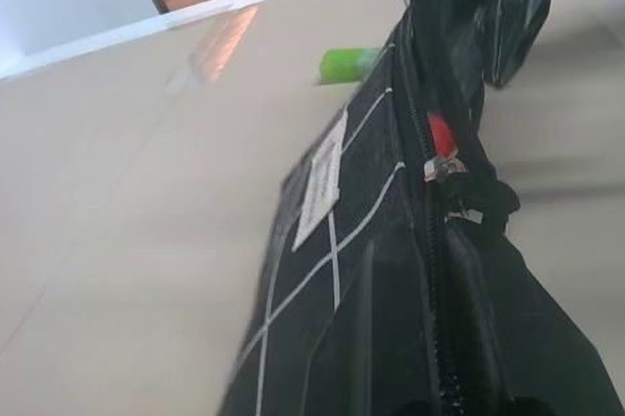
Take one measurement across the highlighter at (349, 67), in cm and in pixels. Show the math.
Real span ~ 2.5 cm
Edges: (349, 48), (349, 82)
Span in the image = 82 - 48 = 34 px
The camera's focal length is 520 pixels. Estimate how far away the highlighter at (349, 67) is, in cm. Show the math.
Distance from the camera = focal length * real span / span in the image = 520 * 2.5 / 34 = 38.2 cm
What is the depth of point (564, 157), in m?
0.252
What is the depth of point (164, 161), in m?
0.369
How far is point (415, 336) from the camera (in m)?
0.064
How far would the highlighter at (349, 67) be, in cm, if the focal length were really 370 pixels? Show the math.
Distance from the camera = focal length * real span / span in the image = 370 * 2.5 / 34 = 27.2 cm
